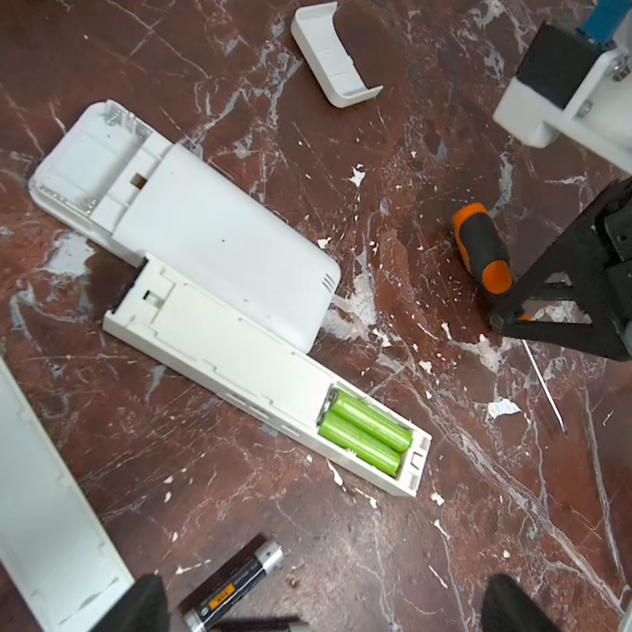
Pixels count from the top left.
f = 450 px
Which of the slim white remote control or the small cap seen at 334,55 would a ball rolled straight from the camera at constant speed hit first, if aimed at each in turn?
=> The slim white remote control
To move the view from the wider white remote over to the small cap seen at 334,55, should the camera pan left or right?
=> Right
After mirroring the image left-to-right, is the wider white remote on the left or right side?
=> Right
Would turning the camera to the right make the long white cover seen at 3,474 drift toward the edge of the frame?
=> Yes
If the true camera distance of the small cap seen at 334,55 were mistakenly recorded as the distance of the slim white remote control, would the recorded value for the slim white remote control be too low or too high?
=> Too high
